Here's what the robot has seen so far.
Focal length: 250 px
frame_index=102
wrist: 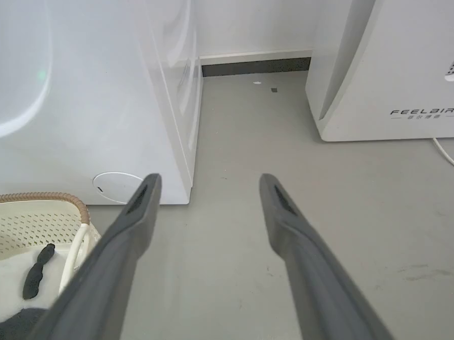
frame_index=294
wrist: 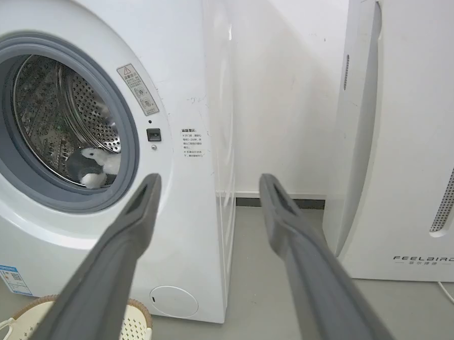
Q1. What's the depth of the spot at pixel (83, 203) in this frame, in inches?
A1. 19.0

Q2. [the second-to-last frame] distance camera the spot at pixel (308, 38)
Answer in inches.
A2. 29.0

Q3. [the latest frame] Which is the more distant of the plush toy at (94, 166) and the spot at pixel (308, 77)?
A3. spot at pixel (308, 77)

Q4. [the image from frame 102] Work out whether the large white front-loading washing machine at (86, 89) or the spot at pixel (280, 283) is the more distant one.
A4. spot at pixel (280, 283)

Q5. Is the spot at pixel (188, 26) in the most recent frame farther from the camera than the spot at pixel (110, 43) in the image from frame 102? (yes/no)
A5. yes

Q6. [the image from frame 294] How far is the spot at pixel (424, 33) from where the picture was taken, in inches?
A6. 16.5

